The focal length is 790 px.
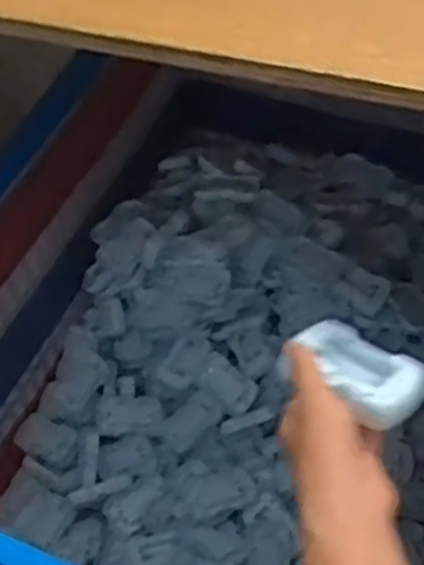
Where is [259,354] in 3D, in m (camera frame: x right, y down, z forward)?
(0.061, 0.095, 1.012)

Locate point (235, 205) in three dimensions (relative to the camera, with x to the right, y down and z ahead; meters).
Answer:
(0.030, -0.095, 1.055)

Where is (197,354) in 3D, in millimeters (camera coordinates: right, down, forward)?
(-20, 99, 1059)

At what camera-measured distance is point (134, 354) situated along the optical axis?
3.574 feet

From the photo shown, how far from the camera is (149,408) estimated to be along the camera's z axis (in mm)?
1039

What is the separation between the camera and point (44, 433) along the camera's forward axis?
104.6cm

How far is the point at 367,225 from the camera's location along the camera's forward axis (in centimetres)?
108.5

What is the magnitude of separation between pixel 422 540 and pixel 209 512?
281 millimetres

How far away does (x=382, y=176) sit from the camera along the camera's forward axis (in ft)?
3.816

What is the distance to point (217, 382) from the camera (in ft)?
3.407

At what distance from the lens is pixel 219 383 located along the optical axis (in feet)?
3.400

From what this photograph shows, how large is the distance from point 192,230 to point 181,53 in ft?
1.787

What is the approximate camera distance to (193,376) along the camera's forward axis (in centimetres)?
105.3

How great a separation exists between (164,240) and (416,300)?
1.104 ft

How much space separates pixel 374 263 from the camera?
1042 mm
